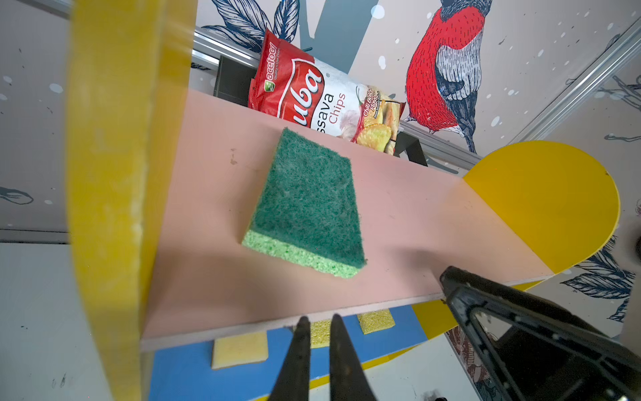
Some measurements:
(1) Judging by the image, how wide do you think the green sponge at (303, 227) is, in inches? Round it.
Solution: ~3 in.
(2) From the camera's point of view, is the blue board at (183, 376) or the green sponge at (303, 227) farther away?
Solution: The blue board.
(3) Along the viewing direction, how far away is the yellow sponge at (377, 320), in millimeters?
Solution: ~438 mm.
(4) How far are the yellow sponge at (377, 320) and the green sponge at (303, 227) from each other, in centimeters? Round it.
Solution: ~39 cm.
